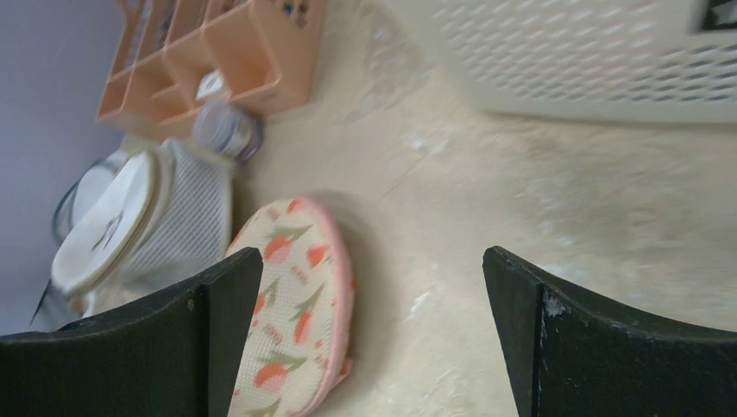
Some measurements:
Counting only the direction the gripper points, the small jar is ahead of the jaw tips by 23.9 cm.
Relative to my fingers, the small jar is on my left.
To be in line with the fabric at <295, 367>, the fingertips should slide 5.6 cm left.
